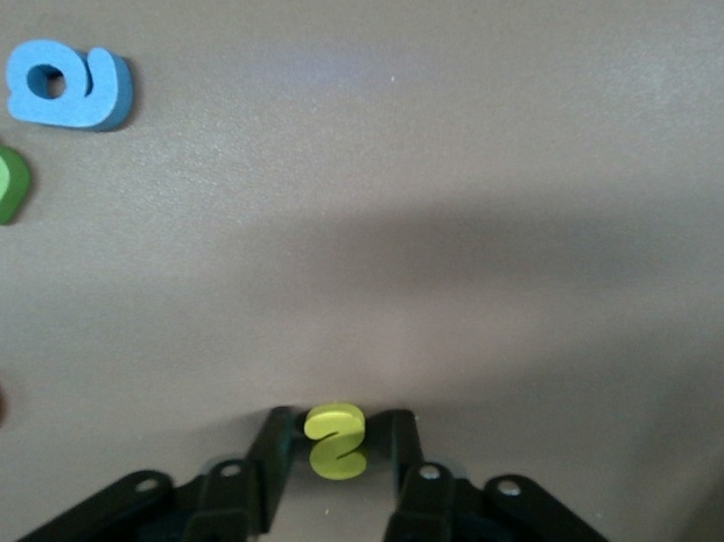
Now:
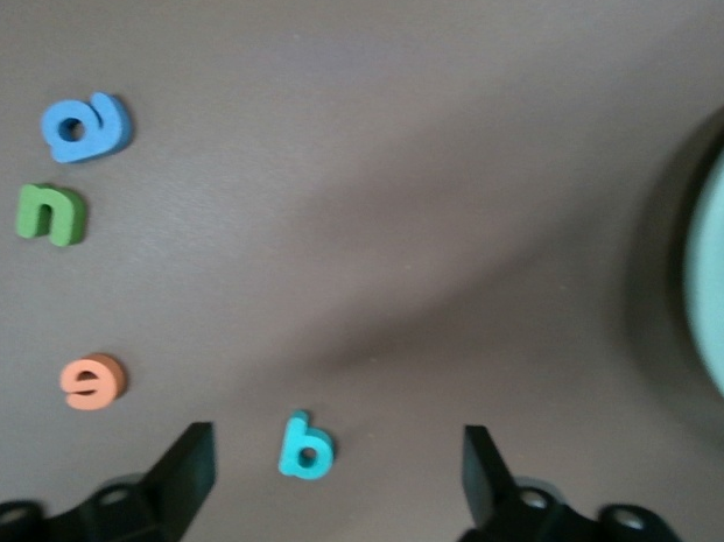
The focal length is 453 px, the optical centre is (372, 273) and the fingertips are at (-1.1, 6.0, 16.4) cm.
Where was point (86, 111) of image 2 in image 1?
[77, 66]
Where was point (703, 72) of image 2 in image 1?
out of view
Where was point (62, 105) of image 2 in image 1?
[47, 46]
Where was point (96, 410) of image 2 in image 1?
out of view
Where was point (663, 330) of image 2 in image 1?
out of view
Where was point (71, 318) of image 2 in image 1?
out of view
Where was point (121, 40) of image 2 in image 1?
out of view
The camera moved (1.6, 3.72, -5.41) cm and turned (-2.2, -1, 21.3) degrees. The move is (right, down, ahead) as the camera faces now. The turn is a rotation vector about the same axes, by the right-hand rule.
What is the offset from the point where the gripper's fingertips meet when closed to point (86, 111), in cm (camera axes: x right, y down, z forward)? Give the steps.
Same point in image 1: (77, 66)
Lens distortion: small
Without the rotation = (77, 66) rotated by (2.2, 1, -21.3) degrees = (26, 169)
Parallax in x = 26 - 86 = -60 px
Pixels from centre = 26 - 372 = -346 px
Depth = (focal length * move right - pixels from centre * move ahead) / parallax = (453 * 1.6 - (-346) * (-5.41)) / (-60) = (724.8 - 1871.86) / (-60) = -1147.06 / (-60) = 19.1 cm
Right of the camera ~ -12.3 cm
Down from the camera ~ -6.9 cm
From the fingertips = (right, down, depth) - fingertips = (-12.3, -6.9, 19.1) - (-1.1, 6.0, 16.4) = (-11.2, -12.9, 2.7) cm
Is that point where the fingertips would close? no
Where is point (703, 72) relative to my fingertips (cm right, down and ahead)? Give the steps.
Same point in image 1: out of view, so can't triangulate
Estimated depth ~ 19.7 cm
Right of the camera ~ 14.6 cm
Down from the camera ~ -8.8 cm
From the fingertips = (right, down, depth) - fingertips = (14.6, -8.8, 19.7) - (-1.1, 6.0, 16.4) = (15.7, -14.8, 3.3) cm
Is that point where the fingertips would close? no
